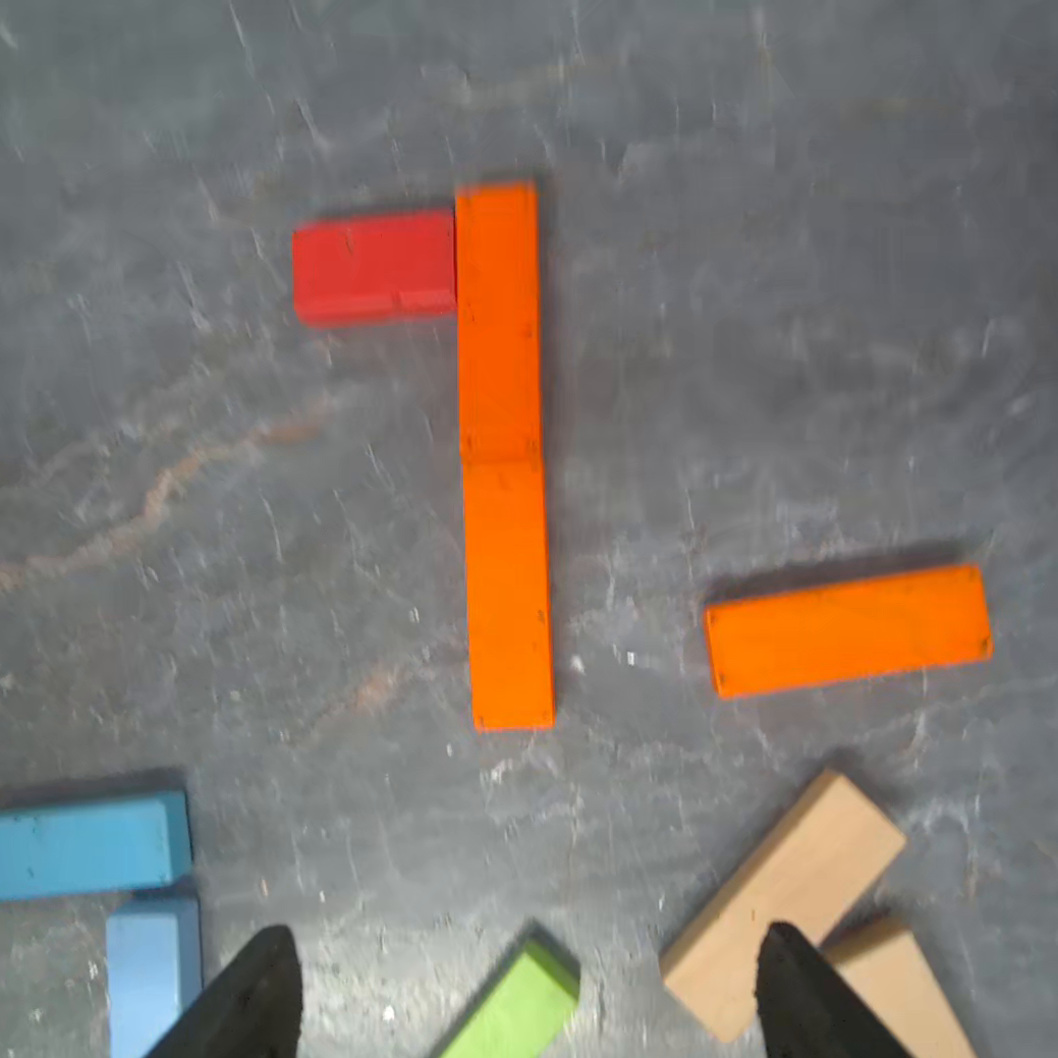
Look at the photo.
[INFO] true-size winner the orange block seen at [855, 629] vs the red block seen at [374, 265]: The orange block
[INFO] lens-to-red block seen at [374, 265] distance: 252 mm
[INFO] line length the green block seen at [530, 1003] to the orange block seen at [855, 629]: 166 mm
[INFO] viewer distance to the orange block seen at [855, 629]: 231 mm
